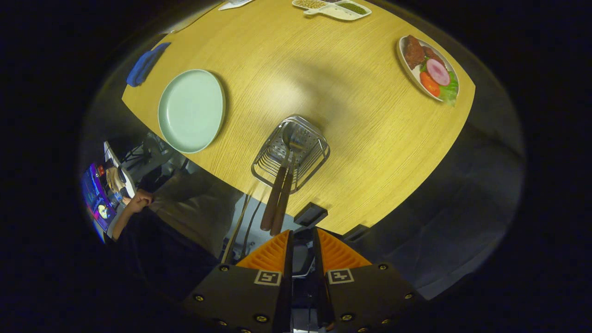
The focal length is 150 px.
Need depth of point (193, 137) from the camera.
(A) 16.4 inches
(B) 10.9 inches
(B) 10.9 inches
How far would I have to move to get from point (231, 149) to point (330, 227) in a straight line?
(A) 13.5 inches
(B) 19.0 inches
(C) 9.6 inches
(A) 13.5 inches
Which is nearer in depth, point (231, 149) or point (330, 227)?
(A) point (330, 227)
(B) point (231, 149)
(B) point (231, 149)
How far is point (362, 227) from me, looking through this camera?
(A) 3.5 inches
(B) 7.3 inches
(C) 14.9 inches
(D) 30.7 inches
(C) 14.9 inches
Need depth of point (323, 188) from the camera.
(A) 13.0 inches
(B) 21.1 inches
(C) 8.0 inches
(A) 13.0 inches
What's the 3D distance point (313, 115) to point (362, 227)?
(A) 9.3 inches
(B) 14.1 inches
(B) 14.1 inches
